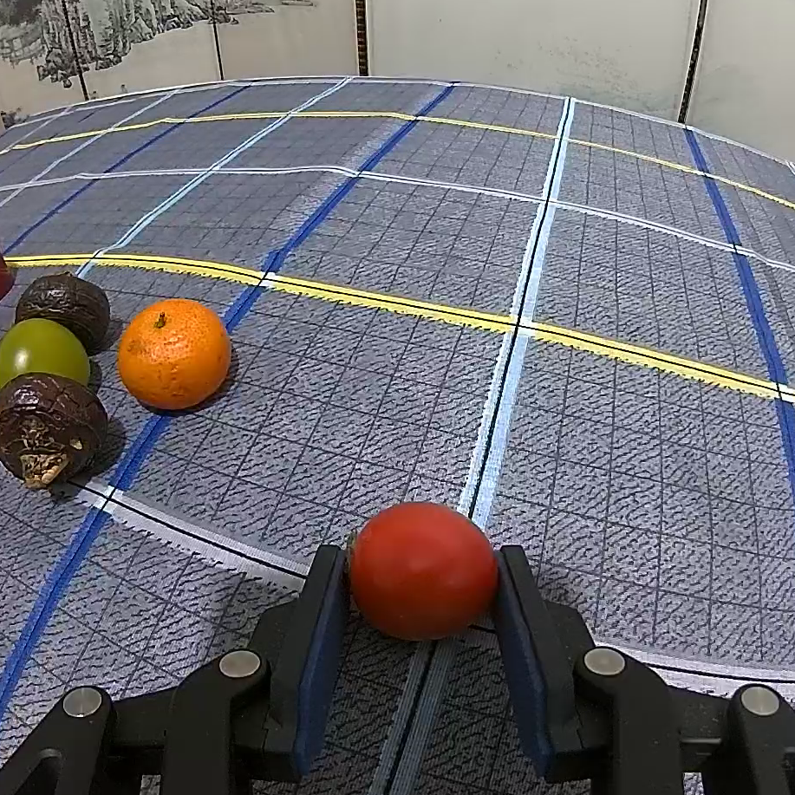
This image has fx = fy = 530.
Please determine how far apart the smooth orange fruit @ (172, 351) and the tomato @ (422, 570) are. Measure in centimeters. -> I'd say 10.0 centimeters.
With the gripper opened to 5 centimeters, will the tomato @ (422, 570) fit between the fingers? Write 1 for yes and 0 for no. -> 1
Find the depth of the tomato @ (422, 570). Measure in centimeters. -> The camera is 10.2 centimeters from the tomato @ (422, 570).
